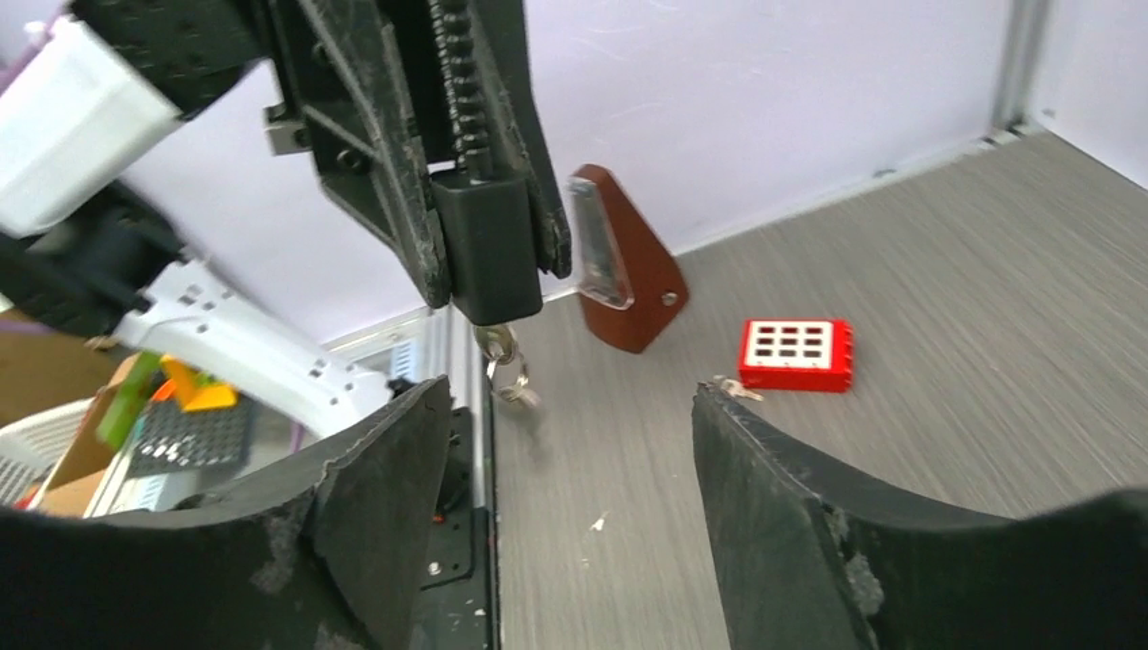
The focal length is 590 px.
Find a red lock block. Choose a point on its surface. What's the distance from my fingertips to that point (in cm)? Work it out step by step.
Where the fingertips would meet: pixel (565, 393), depth ≈ 14.9 cm
Red lock block: pixel (795, 351), depth ≈ 55.2 cm
Forward = object depth − fingertip depth = 55.2 − 14.9 = 40.3 cm
Right of the fingertips ≈ 20.9 cm
Down from the fingertips ≈ 0.6 cm
Straight-line distance = √(forward² + right² + down²) = √(40.3² + 20.9² + 0.6²) = 45.4 cm
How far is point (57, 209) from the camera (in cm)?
33.7
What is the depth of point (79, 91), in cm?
26.6
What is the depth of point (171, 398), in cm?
81.2
